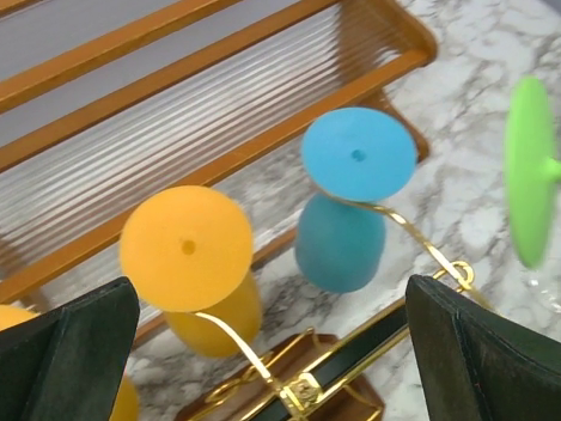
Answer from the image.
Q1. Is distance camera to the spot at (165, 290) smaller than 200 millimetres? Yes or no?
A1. No

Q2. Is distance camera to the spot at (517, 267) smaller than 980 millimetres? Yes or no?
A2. Yes

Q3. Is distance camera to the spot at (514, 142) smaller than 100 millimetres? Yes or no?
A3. No

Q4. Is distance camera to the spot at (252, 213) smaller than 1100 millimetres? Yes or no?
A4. Yes

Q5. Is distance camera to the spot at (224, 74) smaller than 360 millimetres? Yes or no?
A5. No

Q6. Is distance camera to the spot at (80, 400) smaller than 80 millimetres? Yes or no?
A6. No

